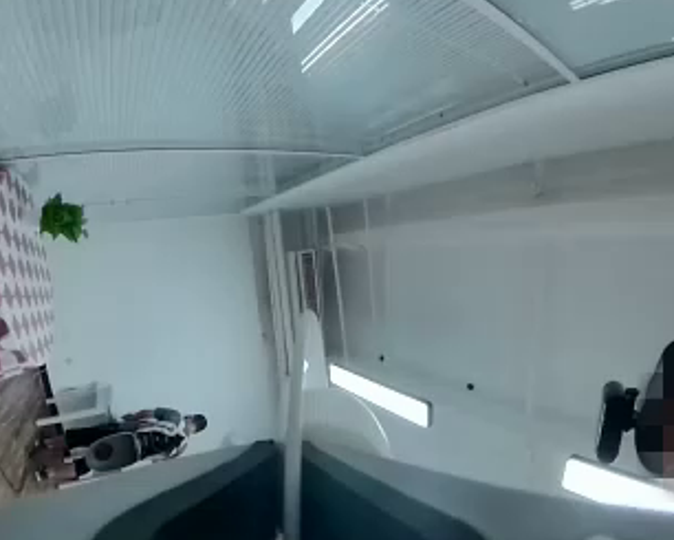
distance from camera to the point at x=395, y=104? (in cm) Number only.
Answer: 121.6
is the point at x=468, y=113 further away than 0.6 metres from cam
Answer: Yes.
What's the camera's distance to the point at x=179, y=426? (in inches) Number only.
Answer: 102.7
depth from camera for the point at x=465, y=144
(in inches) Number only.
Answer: 65.1
